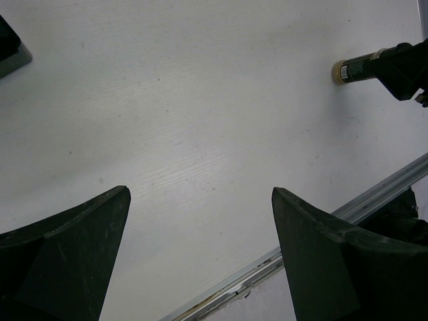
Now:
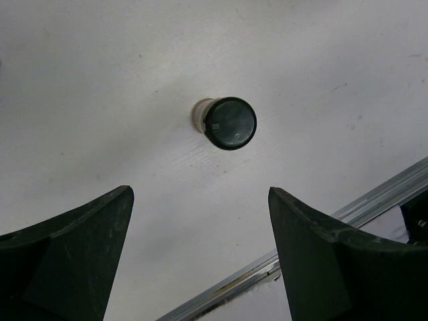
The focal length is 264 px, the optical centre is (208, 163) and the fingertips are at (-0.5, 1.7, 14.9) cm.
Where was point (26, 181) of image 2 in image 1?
[28, 175]
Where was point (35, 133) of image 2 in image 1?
[49, 129]
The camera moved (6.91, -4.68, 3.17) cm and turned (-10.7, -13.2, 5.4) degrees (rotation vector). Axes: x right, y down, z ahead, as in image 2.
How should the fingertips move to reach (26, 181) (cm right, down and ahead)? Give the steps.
Same point in image 1: (28, 175)
Lens distortion: small
With the camera's turn undone = (28, 175) rotated by (10.7, 13.2, -5.4) degrees = (105, 139)
Parallax in x = 105 - 26 = 79 px
Pixels from centre = 105 - 208 = -103 px
Depth = (focal length * move right - pixels from centre * move ahead) / parallax = (264 * 6.91 - (-103) * 3.17) / 79 = (1824.24 - (-326.51)) / 79 = 2150.75 / 79 = 27.2 cm
Right of the camera ~ -19.1 cm
Down from the camera ~ 1.9 cm
From the fingertips = (right, down, depth) - fingertips = (-19.1, 1.9, 27.2) - (-0.5, 1.7, 14.9) = (-18.6, 0.2, 12.3) cm
Would closing now pinch that exact spot? no
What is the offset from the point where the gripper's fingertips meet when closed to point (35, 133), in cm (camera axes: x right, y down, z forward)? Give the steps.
Same point in image 1: (49, 129)
Lens distortion: small
With the camera's turn undone = (49, 129) rotated by (10.7, 13.2, -5.4) degrees = (115, 95)
Parallax in x = 115 - 35 = 80 px
Pixels from centre = 115 - 208 = -93 px
Depth = (focal length * move right - pixels from centre * move ahead) / parallax = (264 * 6.91 - (-93) * 3.17) / 80 = (1824.24 - (-294.81)) / 80 = 2119.05 / 80 = 26.5 cm
Right of the camera ~ -17.7 cm
Down from the camera ~ -3.0 cm
From the fingertips = (right, down, depth) - fingertips = (-17.7, -3.0, 26.5) - (-0.5, 1.7, 14.9) = (-17.2, -4.7, 11.6) cm
Would closing now pinch that exact spot? no
